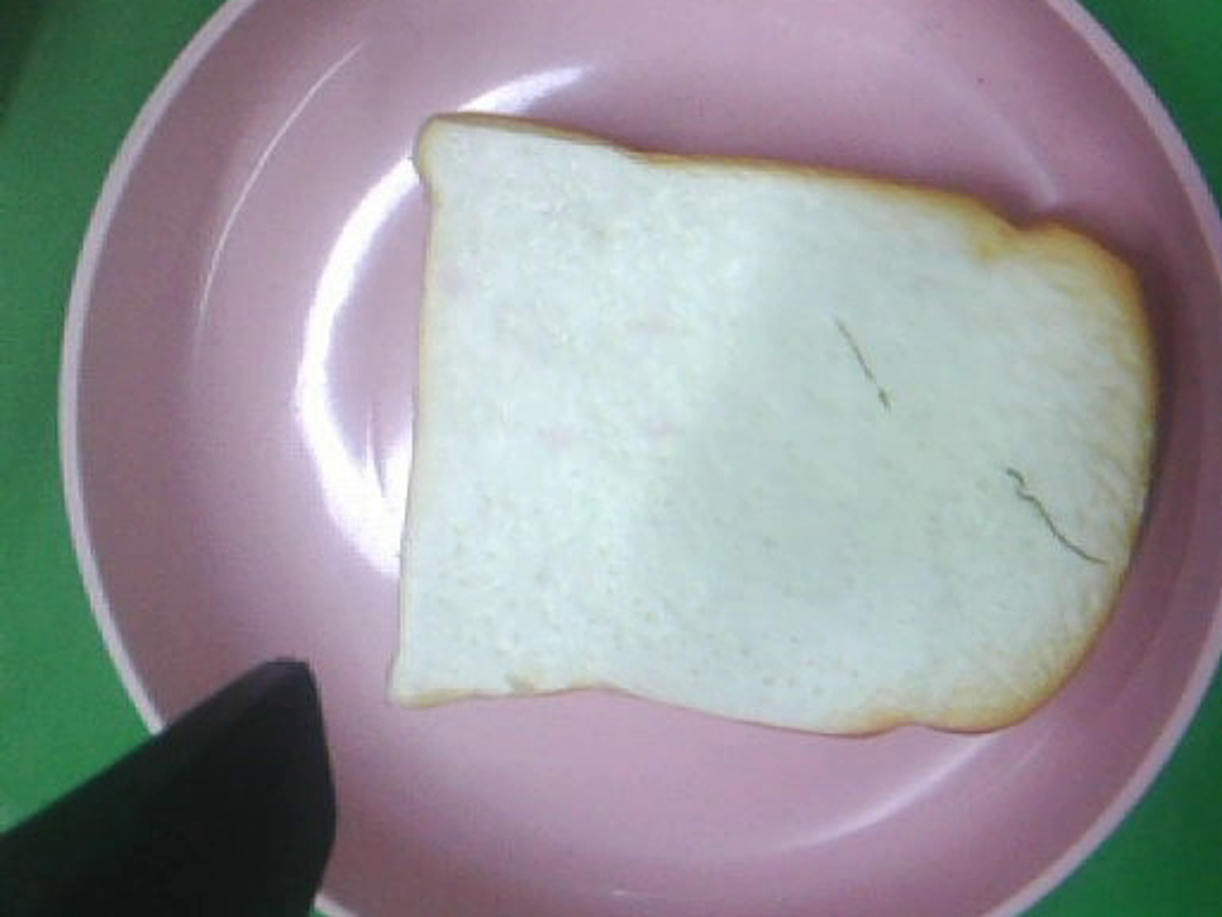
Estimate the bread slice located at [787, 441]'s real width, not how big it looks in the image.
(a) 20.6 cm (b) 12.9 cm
(b) 12.9 cm

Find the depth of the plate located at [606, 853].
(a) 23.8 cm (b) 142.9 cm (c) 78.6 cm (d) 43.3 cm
(a) 23.8 cm

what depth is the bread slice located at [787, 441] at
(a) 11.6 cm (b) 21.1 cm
(b) 21.1 cm

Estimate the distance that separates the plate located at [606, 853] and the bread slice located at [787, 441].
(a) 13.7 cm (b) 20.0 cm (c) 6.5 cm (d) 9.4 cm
(d) 9.4 cm

